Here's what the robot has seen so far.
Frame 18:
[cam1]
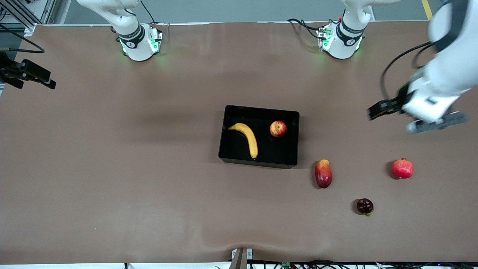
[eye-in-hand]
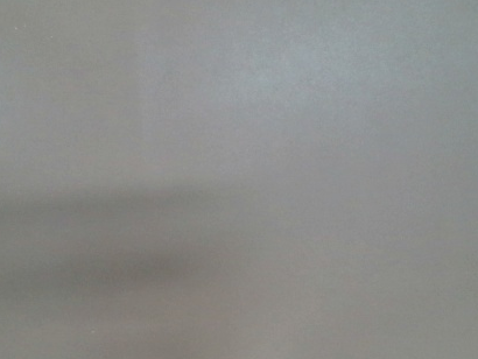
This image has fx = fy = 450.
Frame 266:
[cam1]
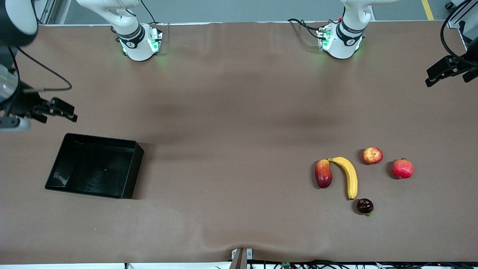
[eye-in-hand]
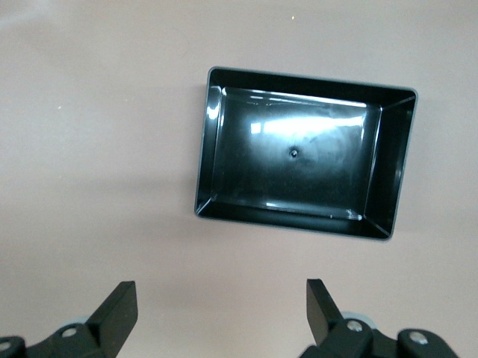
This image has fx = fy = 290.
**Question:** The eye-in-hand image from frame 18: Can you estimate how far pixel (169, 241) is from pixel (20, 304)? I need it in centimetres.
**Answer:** 25.5 centimetres

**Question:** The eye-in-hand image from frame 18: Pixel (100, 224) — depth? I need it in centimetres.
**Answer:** 63.8 centimetres

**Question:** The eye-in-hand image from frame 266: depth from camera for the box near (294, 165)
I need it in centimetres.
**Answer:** 54.8 centimetres

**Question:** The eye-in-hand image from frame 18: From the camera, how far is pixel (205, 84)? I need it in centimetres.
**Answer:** 61.3 centimetres

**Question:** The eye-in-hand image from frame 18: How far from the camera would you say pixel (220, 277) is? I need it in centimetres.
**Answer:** 65.3 centimetres

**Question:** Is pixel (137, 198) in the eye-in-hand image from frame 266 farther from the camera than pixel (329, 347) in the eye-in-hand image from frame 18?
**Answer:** no

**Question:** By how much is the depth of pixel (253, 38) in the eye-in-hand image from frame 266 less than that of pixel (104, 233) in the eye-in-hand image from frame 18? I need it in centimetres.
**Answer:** 11.8 centimetres

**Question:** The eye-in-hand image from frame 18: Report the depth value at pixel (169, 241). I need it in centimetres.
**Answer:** 64.4 centimetres

